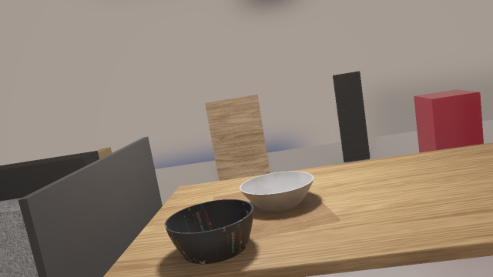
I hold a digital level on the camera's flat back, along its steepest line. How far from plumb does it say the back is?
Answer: 9°.
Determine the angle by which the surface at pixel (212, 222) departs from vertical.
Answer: 21°.
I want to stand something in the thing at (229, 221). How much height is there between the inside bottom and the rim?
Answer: 9 cm.
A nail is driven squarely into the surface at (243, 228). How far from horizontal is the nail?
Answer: 14°.
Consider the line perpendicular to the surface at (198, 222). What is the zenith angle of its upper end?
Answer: 70°.
